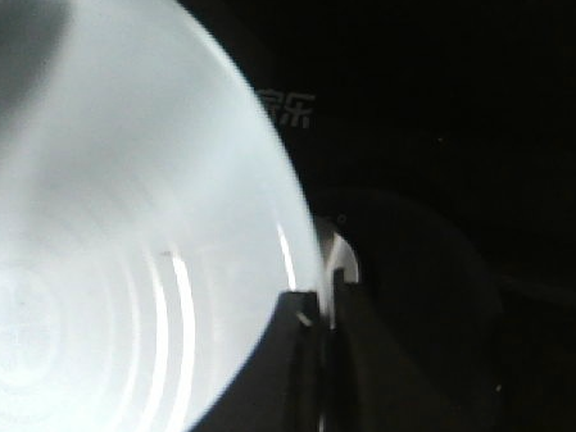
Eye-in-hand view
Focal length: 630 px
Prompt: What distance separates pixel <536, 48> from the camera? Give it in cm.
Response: 22.5cm

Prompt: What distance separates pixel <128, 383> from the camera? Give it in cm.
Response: 14.7cm

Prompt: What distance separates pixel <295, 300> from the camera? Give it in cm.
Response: 10.9cm

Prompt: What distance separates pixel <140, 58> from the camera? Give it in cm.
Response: 13.5cm

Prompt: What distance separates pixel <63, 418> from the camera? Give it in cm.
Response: 15.2cm

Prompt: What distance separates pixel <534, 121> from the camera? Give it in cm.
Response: 22.1cm

